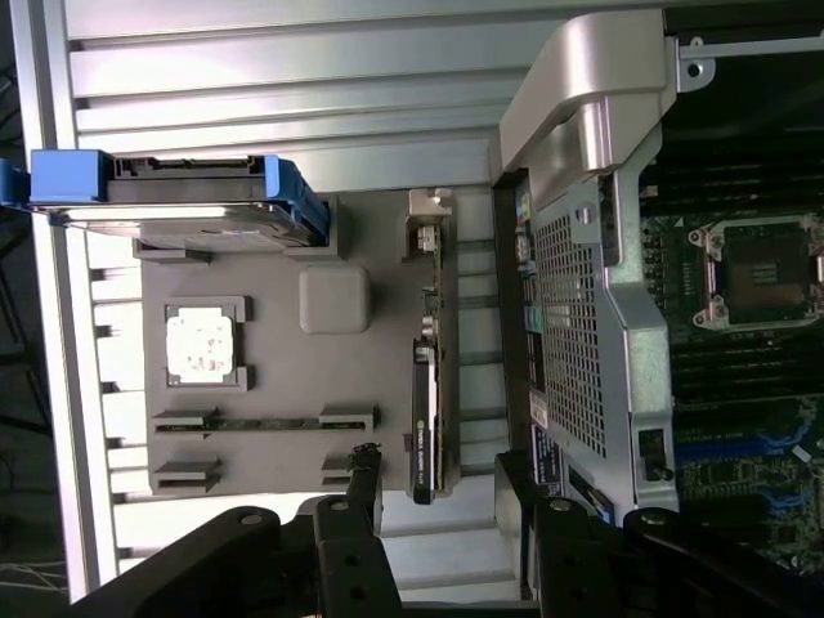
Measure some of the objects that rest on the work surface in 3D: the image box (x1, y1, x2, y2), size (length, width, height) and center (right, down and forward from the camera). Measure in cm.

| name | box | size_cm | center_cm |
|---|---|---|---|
| silver computer case | [491, 10, 677, 521] | [19.2, 5.0, 15.8] | [8.6, -1.5, 26.8] |

